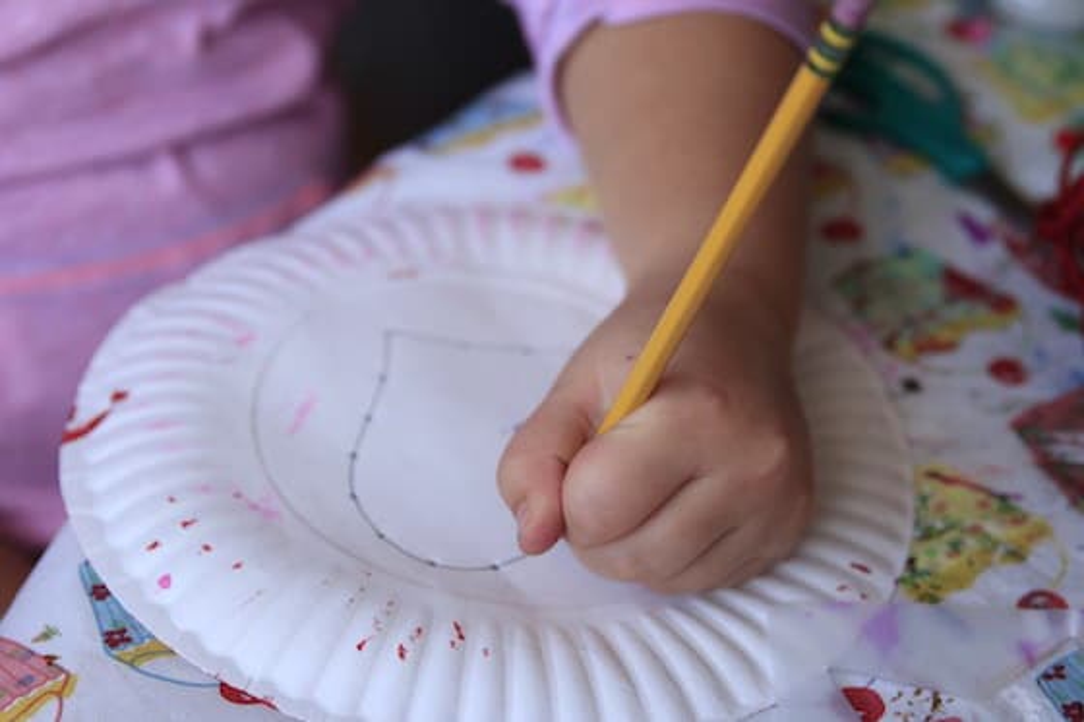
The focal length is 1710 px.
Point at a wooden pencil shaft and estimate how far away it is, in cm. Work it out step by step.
Location: (719, 239)
Opposite edges: (602, 432), (815, 76)
Size in pixels = sqrt((815 - 602)^2 + (432 - 76)^2) = 415 px
Physical size ≈ 9.5 cm
Distance = focal length * physical size / size in pixels = 1710 * 9.5 / 415 = 39.1 cm
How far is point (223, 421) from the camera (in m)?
0.483
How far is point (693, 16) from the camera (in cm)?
56.5
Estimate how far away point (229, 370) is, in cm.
50.1
